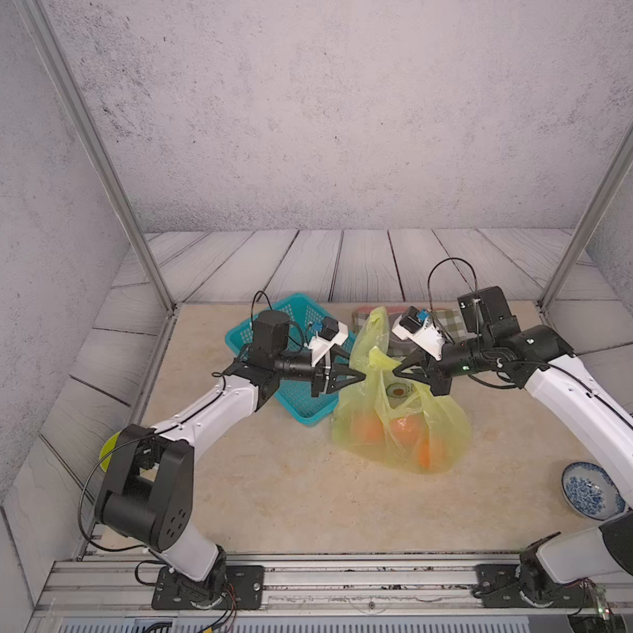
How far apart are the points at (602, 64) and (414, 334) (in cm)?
68.4
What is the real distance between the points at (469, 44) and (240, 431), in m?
0.954
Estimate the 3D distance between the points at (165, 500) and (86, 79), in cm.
84.3
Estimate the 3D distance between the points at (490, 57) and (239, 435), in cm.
96.5
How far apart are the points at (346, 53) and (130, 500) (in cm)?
84.6
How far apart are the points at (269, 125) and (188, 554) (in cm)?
83.4
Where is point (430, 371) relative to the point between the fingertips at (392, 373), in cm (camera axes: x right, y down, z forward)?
4.5, -1.3, -9.9
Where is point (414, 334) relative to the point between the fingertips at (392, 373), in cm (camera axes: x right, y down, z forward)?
2.2, -7.1, -8.9
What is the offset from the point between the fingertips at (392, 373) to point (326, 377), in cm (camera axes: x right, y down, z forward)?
-12.1, 0.7, -0.7
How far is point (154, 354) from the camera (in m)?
1.178
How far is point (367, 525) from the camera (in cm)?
82.5
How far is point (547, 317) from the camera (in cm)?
126.3
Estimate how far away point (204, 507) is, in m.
0.850
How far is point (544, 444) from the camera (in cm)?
93.1
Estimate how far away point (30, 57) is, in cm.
72.4
